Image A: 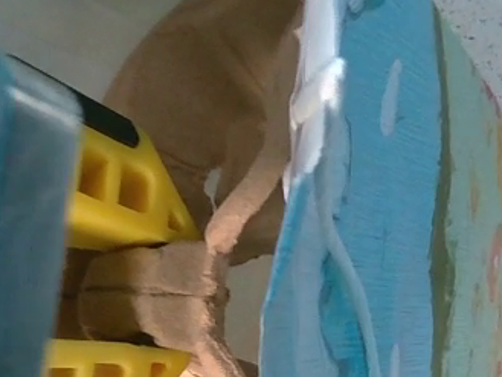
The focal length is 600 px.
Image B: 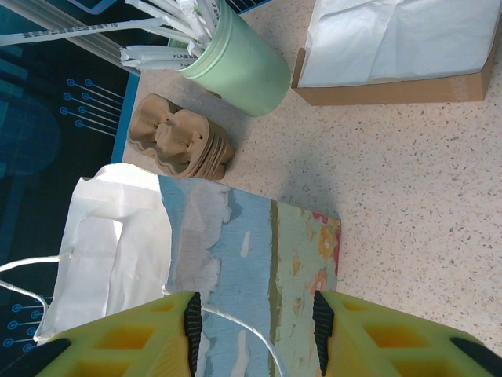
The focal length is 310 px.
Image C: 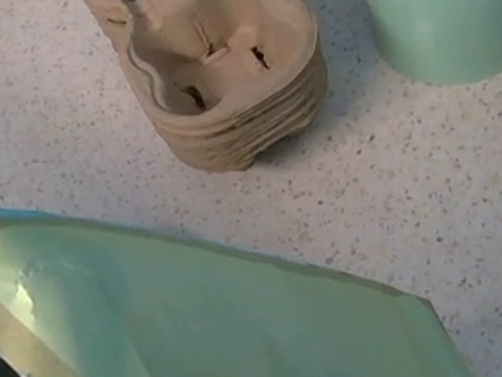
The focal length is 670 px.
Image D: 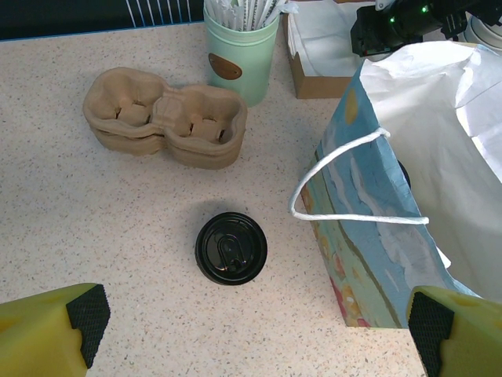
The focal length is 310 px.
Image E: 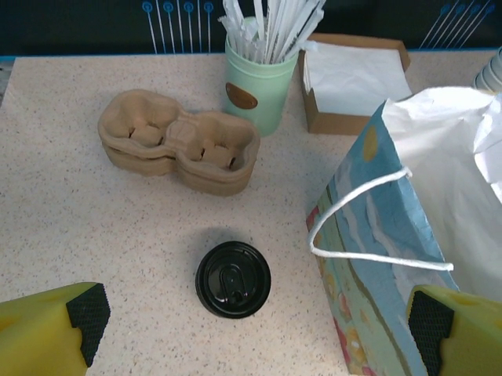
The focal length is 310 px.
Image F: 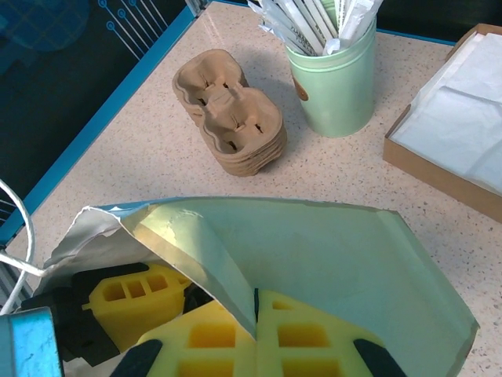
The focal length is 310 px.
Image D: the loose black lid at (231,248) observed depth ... 15.4 inches
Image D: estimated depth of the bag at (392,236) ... 9.1 inches
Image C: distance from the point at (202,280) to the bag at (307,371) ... 1.1 inches
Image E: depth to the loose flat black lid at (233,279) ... 14.8 inches
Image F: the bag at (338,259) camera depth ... 5.4 inches
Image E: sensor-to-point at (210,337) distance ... 15.0 inches
